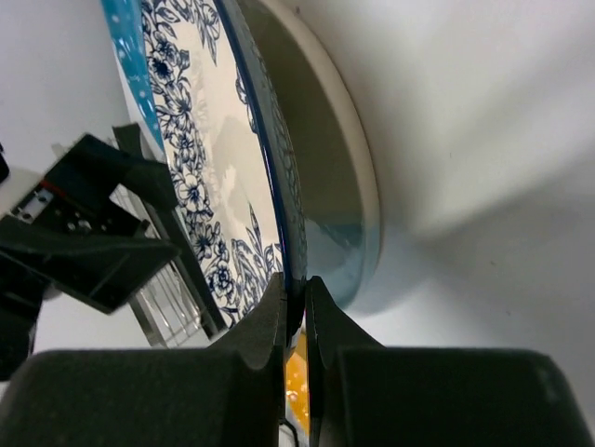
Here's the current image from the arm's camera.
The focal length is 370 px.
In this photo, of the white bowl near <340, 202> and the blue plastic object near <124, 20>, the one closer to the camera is the white bowl.
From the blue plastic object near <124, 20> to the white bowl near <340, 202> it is 13.6 inches.
